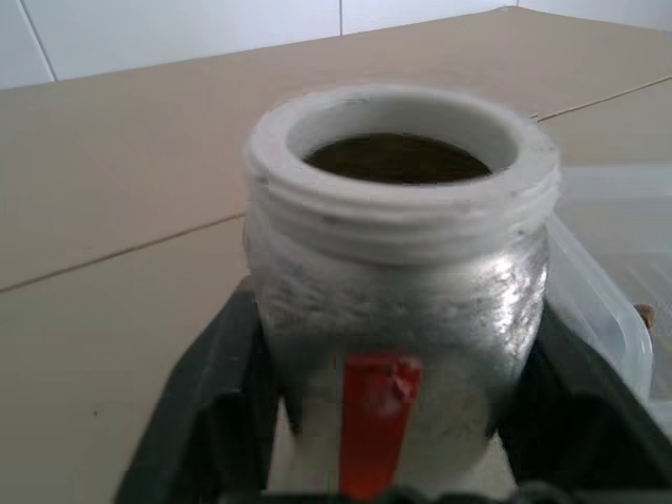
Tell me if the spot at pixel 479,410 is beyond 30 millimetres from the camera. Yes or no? Yes.
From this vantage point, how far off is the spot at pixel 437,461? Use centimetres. Roughly 6.9 centimetres.
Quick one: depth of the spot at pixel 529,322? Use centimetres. Roughly 6.1 centimetres.
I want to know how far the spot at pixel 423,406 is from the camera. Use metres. Roughly 0.061 metres.
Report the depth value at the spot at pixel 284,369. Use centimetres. Roughly 6.7 centimetres.
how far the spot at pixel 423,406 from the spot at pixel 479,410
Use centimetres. Roughly 1.0 centimetres.
